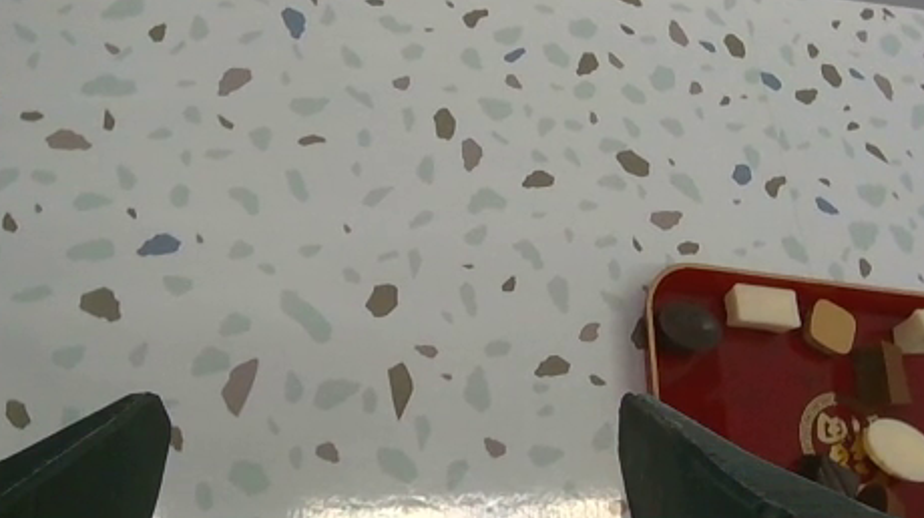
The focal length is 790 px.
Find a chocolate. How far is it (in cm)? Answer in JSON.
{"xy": [685, 324], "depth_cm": 39.7}
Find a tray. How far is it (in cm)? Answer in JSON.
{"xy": [770, 394], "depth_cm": 41.1}
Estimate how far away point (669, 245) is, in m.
0.437
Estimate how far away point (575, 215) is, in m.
0.431
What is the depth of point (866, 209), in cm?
47.9
